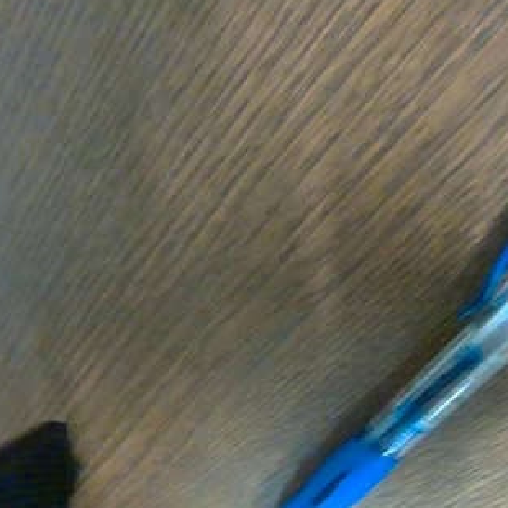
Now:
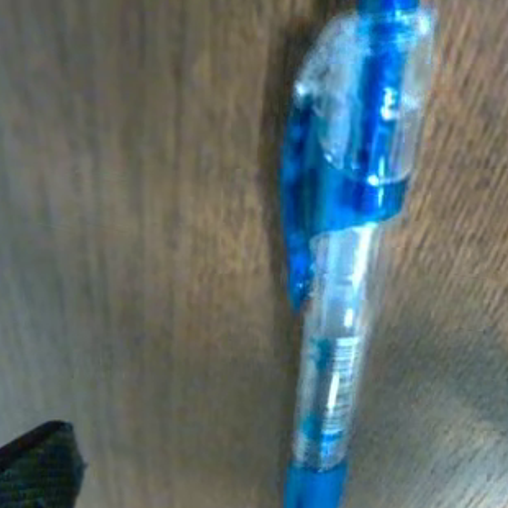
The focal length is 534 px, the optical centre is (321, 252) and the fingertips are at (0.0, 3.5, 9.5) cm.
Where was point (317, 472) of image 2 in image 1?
[380, 454]
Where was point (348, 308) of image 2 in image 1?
out of view
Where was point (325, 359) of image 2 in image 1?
[467, 363]
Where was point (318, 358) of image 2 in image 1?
[462, 359]
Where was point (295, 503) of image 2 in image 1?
[336, 475]
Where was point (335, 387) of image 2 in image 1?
[455, 389]
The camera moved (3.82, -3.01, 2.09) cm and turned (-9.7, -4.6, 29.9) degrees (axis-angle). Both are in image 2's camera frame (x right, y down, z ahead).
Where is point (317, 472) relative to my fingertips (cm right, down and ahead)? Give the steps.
Match in image 1: (380, 454)
Lens distortion: small
Without the rotation = (380, 454) rotated by (9.7, 4.6, -29.9) degrees = (487, 298)
Shift in y = 298 - 472 = -174 px
Pixels from centre = 298 - 252 = 46 px
Depth = (focal length × move down - pixels from centre × move ahead) / shift = (534 × (-3.01) - 46 × 2.09) / (-174) = (-1607.34 - 96.14) / (-174) = -1703.48 / (-174) = 9.8 cm
Right of the camera = (x - centre x) × depth / focal length = (317 - 321) × 9.8 / 534 = -0.1 cm
Down from the camera = (y - centre y) × depth / focal length = (472 - 252) × 9.8 / 534 = 4.0 cm
From the fingertips = (right, down, depth) - fingertips = (-0.1, 4.0, 9.8) - (0.0, 3.5, 9.5) = (-0.1, 0.5, 0.3) cm
Would closing now pinch that exact spot? yes
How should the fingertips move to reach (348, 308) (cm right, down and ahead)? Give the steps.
Match in image 1: out of view, so can't triangulate
Depth ≈ 7.5 cm
Right of the camera = (x - centre x) × depth / focal length = (348 - 321) × 7.5 / 534 = 0.4 cm
Down from the camera = (y - centre y) × depth / focal length = (308 - 252) × 7.5 / 534 = 0.8 cm
From the fingertips = (right, down, depth) - fingertips = (0.4, 0.8, 7.5) - (0.0, 3.5, 9.5) = (0.4, -2.7, -2.0) cm
Would closing now pinch that exact spot? no
